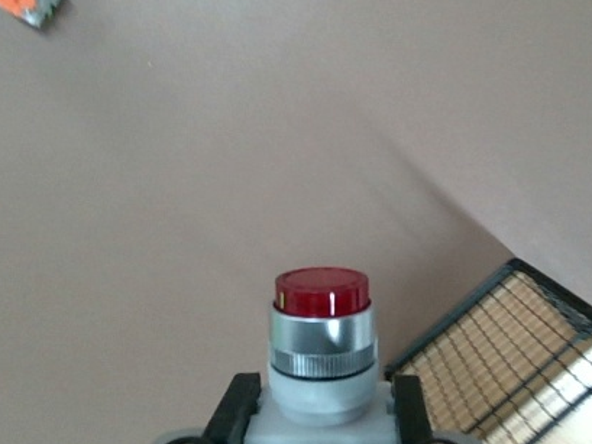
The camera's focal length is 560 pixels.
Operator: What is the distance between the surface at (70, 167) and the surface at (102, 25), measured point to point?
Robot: ~5 in.
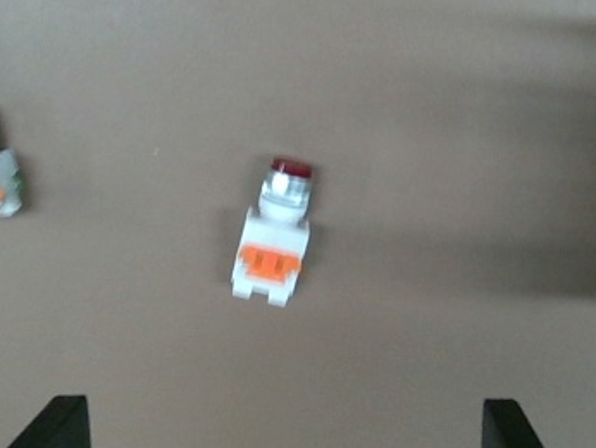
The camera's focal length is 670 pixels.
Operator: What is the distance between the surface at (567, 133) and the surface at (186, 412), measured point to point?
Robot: ~12 in.
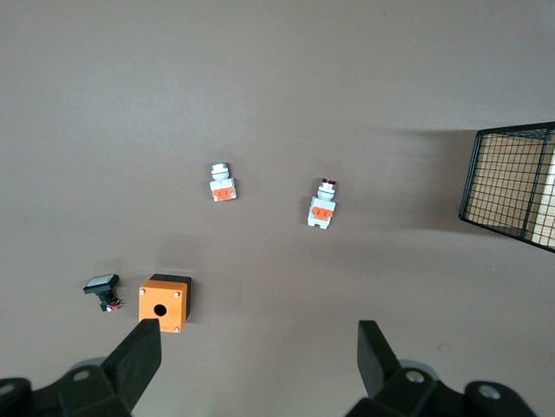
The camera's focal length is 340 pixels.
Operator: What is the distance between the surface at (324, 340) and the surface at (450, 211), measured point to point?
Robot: ~13 in.
